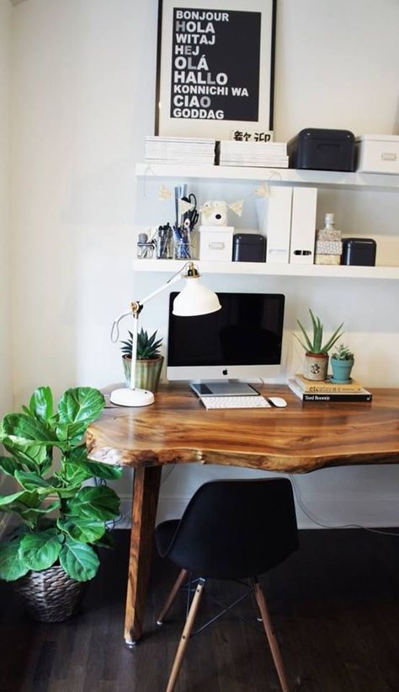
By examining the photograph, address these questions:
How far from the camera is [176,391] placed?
2.54m

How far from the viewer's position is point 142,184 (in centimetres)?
257

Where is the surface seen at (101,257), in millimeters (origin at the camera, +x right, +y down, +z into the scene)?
(-445, -401, 2623)

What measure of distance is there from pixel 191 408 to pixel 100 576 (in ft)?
2.72

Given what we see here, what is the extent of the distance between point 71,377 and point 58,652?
46.1 inches

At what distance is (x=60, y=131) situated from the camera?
8.22 ft

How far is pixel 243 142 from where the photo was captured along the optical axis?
234 cm

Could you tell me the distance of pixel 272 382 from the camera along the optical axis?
2.79 meters

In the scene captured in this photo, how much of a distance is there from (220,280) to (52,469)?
1.23m

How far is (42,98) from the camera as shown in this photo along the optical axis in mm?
2479

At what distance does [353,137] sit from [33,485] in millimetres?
1817

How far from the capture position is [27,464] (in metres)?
2.19

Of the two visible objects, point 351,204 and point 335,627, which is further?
point 351,204

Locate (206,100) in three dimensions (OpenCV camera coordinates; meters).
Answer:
(0.03, -1.05, 2.48)

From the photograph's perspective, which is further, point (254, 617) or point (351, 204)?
point (351, 204)

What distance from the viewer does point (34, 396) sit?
2.29 metres

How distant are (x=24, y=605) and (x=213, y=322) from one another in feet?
4.35

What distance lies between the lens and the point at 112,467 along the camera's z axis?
2176 millimetres

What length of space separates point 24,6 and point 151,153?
33.7 inches

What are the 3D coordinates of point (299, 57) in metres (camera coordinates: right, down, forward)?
(0.44, -1.26, 2.54)

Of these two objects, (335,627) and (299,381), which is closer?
(335,627)
